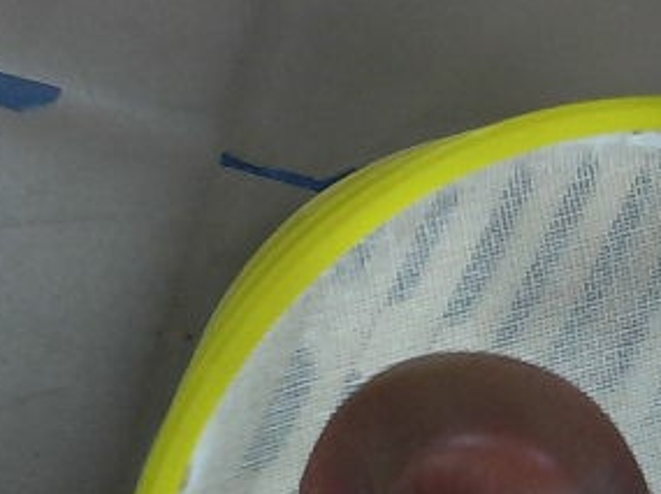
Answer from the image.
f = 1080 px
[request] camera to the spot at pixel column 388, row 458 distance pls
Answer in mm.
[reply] Approximately 173 millimeters.
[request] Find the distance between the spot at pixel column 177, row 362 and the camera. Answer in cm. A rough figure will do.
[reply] About 34 centimeters.
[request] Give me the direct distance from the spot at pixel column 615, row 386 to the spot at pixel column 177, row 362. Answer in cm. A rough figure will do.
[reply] Around 14 centimeters, point to point.
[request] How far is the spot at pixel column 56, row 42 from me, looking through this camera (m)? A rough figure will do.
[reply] Looks like 0.33 meters.
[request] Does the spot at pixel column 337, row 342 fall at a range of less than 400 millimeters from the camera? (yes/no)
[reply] Yes
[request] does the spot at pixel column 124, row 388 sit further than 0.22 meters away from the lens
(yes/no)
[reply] Yes
